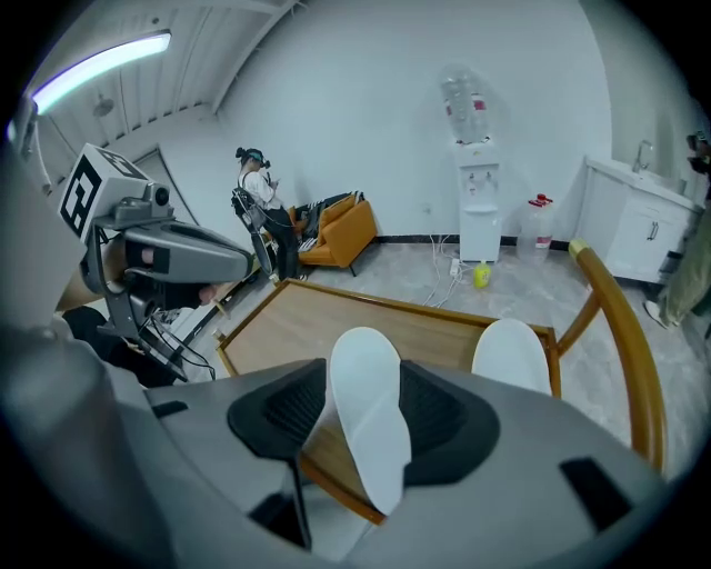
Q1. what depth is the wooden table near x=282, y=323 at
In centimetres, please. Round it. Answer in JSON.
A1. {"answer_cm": 37}

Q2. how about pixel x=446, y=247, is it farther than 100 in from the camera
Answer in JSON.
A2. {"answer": false}

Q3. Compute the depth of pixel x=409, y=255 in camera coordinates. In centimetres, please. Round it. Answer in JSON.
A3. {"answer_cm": 155}

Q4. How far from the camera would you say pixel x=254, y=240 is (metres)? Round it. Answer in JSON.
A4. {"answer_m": 1.47}

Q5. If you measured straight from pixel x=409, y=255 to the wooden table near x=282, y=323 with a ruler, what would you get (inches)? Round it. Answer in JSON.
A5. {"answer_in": 55}

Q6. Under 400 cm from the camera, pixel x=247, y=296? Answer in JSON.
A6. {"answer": true}

